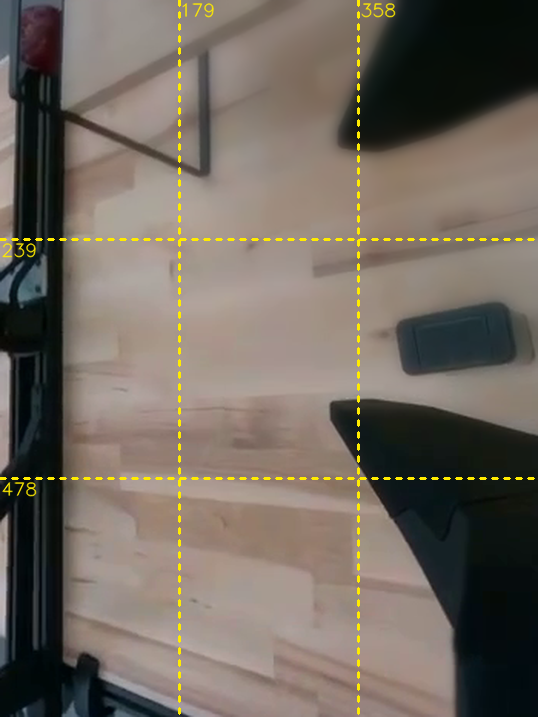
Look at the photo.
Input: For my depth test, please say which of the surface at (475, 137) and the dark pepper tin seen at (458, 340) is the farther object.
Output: the surface at (475, 137)
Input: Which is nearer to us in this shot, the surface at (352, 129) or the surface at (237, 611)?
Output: the surface at (352, 129)
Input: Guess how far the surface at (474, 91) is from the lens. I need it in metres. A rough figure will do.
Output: 0.08 m
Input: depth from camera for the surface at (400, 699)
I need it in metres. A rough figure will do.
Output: 0.35 m
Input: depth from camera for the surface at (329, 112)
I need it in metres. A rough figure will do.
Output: 0.39 m
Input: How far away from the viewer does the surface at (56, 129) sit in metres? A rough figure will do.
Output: 0.58 m
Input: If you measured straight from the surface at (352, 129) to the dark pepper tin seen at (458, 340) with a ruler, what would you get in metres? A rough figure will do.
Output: 0.18 m
